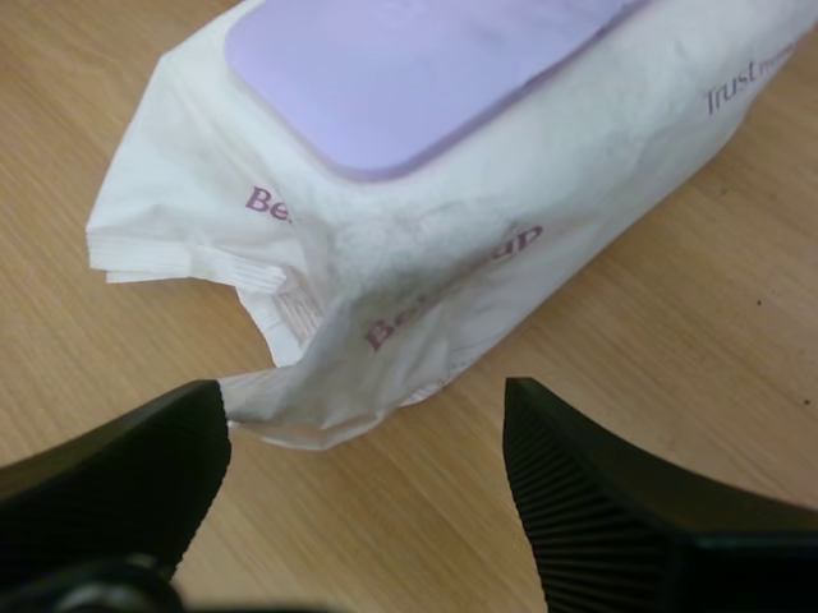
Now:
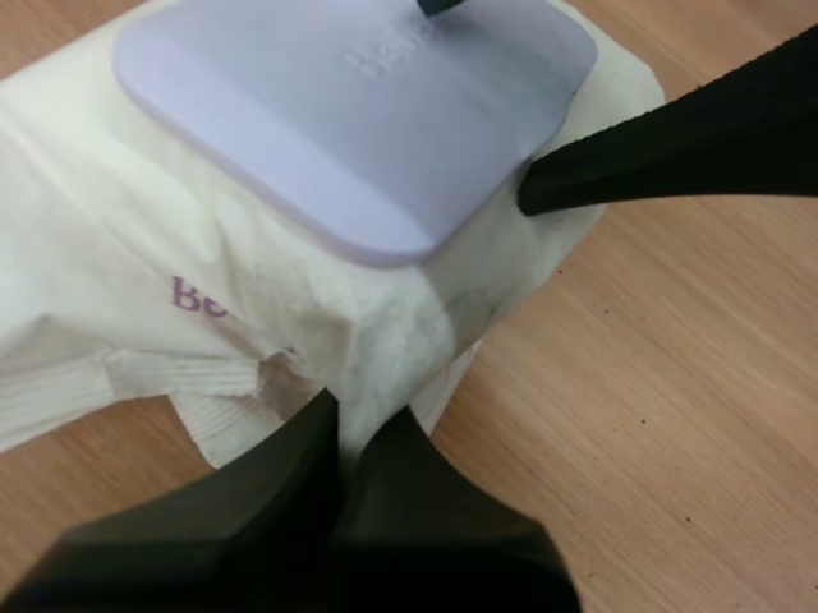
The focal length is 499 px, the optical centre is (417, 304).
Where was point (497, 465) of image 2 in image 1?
[581, 339]
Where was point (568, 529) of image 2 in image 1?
[652, 398]
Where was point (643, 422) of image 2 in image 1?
[759, 303]
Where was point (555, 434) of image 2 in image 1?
[646, 313]
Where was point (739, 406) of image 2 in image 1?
out of view
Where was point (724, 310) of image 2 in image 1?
out of view
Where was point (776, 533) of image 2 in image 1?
out of view
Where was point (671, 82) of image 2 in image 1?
out of view
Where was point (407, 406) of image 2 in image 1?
on the gripper
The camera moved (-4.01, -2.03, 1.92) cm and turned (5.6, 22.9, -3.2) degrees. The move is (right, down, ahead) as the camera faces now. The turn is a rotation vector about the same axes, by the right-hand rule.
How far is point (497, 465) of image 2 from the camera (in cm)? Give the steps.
Same point in image 1: (581, 339)
Lens distortion: small
Corrected for the turn = (581, 339) rotated by (-5.6, -22.9, 3.2) degrees = (373, 390)
Disparity in x = 373 - 497 = -124 px
Pixels from centre = 373 - 417 = -44 px
Depth = (focal length · move right - pixels from centre · move ahead) / disparity = (499 · (-4.01) - (-44) · 1.92) / (-124) = (-2000.99 - (-84.48)) / (-124) = -1916.51 / (-124) = 15.5 cm
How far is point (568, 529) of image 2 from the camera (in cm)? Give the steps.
Same point in image 1: (652, 398)
Lens distortion: small
Corrected for the turn = (652, 398) rotated by (-5.6, -22.9, 3.2) degrees = (433, 446)
Disparity in x = 433 - 568 = -135 px
Pixels from centre = 433 - 417 = 16 px
Depth = (focal length · move right - pixels from centre · move ahead) / disparity = (499 · (-4.01) - 16 · 1.92) / (-135) = (-2000.99 - 30.72) / (-135) = -2031.71 / (-135) = 15.0 cm
